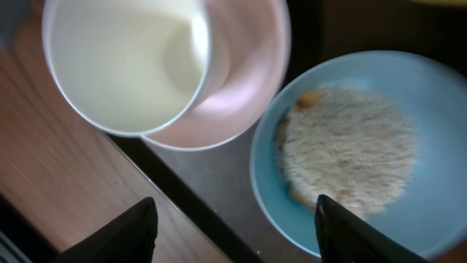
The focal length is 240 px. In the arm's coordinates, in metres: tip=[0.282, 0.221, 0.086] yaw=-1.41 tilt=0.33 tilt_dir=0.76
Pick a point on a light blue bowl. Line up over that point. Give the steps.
Light blue bowl: pixel (422, 221)
Going straight down, the gripper lands at: (252, 160)
Offset right in the picture ≈ 0.108 m
Offset up in the picture ≈ -0.030 m
Picture right, in the arm's axes = (cos(yaw), sin(yaw)) = (cos(-1.41), sin(-1.41)) = (0.160, -0.987)
Picture up, in the arm's axes = (-sin(yaw), cos(yaw)) = (0.987, 0.160)
Move = offset right · picture right + offset up · picture up = 0.108 · (0.160, -0.987) + (-0.030) · (0.987, 0.160) = (-0.012, -0.111) m
Target = tip + move = (0.282, 0.221) + (-0.012, -0.111) = (0.270, 0.110) m
Length of the move = √((-0.012)² + (-0.111)²) = 0.112 m
Lined up already (within 0.02 m)? 0.112 ≥ 0.02, so no
